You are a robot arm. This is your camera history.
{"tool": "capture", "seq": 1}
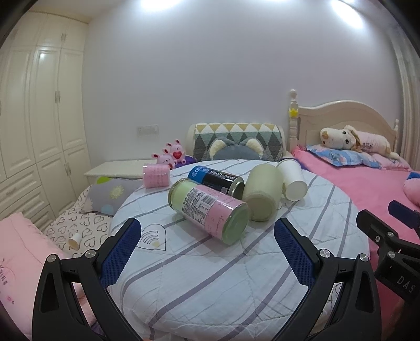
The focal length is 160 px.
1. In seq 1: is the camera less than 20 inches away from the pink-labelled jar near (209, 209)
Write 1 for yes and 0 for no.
1
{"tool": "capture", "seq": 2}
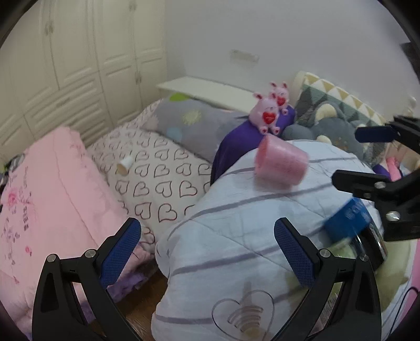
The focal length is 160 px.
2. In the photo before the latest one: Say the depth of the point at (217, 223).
I'd estimate 7.8 inches.
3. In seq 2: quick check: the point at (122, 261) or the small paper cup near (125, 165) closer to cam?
The point at (122, 261) is in front.
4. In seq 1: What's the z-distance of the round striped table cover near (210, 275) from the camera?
It's about 6.6 inches away.
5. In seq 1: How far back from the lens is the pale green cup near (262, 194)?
Estimated at 9.5 inches.
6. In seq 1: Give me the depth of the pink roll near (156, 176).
15.0 inches or so.
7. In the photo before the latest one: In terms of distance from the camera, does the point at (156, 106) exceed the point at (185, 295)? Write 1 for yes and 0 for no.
1
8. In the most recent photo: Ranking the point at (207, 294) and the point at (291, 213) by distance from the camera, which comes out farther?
The point at (291, 213), it's more distant.
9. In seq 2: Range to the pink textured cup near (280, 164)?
Estimated at 7.5 inches.
